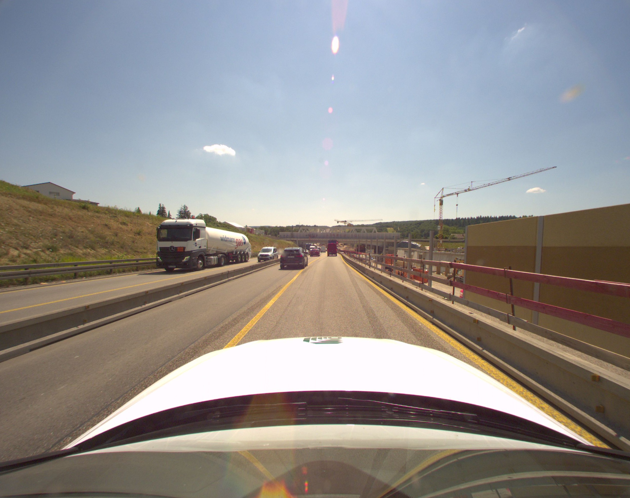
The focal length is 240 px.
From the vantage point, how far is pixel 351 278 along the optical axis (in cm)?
1181

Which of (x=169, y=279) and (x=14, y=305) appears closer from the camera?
(x=14, y=305)

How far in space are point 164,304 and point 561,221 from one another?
13.8m

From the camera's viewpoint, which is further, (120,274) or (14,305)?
(120,274)

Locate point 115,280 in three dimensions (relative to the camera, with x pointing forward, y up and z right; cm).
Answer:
(1195, -166, -1033)

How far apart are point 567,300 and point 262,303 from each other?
1084cm

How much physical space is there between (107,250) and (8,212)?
5710 millimetres

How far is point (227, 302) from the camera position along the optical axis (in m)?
6.69

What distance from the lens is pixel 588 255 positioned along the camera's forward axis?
7.96 metres

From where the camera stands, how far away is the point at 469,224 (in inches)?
568

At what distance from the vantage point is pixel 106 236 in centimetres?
2132

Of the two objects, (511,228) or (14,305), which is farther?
(511,228)

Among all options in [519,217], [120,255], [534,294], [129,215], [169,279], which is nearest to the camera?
[534,294]

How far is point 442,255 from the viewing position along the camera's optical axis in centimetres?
6084

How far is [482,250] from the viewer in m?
13.2

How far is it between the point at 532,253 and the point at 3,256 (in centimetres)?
2655

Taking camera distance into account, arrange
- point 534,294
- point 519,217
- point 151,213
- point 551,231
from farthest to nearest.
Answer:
point 151,213 → point 519,217 → point 534,294 → point 551,231

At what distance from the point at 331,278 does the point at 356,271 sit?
152 inches

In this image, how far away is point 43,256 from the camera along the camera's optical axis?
14.6 m

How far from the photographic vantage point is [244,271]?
1370cm

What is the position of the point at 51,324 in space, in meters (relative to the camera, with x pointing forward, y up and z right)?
(3.93, -1.27, -4.48)

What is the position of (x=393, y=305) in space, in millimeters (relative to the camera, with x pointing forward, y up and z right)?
(6240, -1503, 1969)

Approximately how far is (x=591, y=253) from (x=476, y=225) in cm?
612
